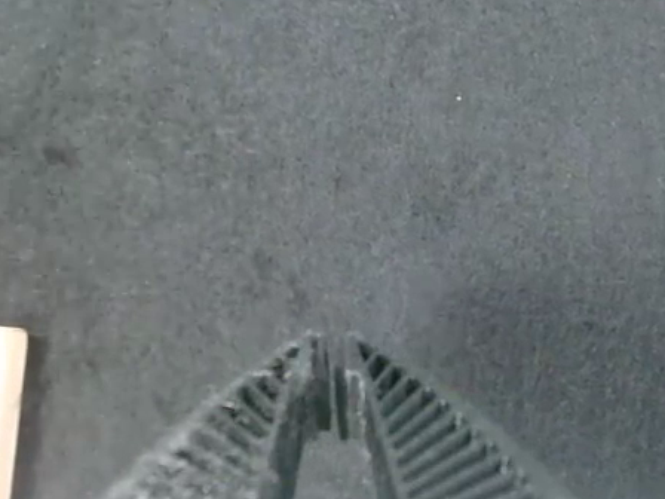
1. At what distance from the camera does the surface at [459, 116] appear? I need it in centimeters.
17.1 centimeters.
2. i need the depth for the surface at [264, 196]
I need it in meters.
0.172 meters.
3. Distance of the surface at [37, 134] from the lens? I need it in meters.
0.181 meters.
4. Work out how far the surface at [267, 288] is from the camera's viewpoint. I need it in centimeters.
16.9 centimeters.
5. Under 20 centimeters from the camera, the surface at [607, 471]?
Yes.
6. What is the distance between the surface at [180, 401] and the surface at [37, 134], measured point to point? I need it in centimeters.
7.8 centimeters.
